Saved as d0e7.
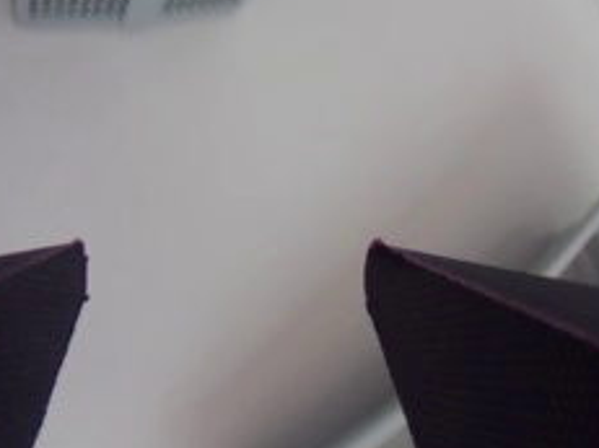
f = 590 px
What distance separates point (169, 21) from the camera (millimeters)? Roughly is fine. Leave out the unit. 330
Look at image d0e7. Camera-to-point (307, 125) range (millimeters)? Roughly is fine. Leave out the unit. 355
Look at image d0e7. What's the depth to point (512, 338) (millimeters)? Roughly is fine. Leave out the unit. 71
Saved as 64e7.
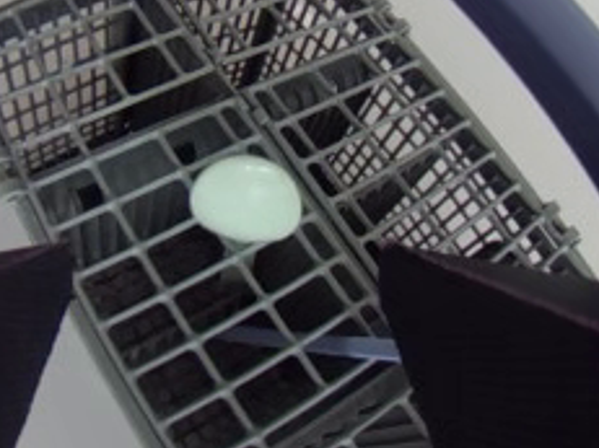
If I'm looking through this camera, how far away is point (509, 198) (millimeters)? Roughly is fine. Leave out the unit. 191
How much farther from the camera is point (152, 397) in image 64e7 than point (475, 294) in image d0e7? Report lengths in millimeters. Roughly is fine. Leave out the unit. 59
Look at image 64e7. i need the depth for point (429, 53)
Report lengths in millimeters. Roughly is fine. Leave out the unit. 380
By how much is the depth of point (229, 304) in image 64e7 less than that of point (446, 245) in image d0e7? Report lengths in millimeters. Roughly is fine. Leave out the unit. 229
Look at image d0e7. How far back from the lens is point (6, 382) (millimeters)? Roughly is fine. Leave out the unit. 79
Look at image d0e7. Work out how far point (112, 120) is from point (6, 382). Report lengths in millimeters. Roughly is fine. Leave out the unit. 246
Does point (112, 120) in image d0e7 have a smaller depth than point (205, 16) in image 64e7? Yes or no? No.
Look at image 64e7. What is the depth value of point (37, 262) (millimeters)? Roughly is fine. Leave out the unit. 90
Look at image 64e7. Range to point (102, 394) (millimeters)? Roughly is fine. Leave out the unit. 242
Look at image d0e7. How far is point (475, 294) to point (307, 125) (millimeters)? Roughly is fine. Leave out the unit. 285
